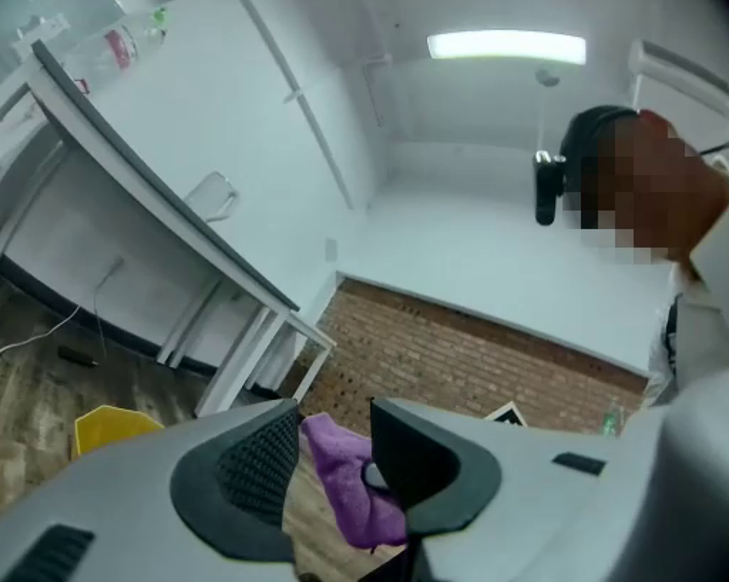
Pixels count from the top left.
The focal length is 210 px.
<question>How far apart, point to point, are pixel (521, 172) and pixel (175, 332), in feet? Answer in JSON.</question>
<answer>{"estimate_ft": 11.3}</answer>
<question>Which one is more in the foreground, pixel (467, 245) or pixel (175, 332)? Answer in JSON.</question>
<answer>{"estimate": "pixel (175, 332)"}</answer>
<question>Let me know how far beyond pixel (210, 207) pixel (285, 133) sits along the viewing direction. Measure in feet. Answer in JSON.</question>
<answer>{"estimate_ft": 2.1}</answer>
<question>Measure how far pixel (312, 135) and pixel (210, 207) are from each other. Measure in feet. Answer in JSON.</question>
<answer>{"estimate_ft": 4.2}</answer>
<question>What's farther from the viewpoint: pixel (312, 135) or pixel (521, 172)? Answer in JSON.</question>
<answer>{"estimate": "pixel (521, 172)"}</answer>
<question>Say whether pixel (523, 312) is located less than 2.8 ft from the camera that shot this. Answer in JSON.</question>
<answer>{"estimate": false}</answer>
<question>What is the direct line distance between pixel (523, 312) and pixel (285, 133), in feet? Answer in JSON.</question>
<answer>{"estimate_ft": 7.2}</answer>
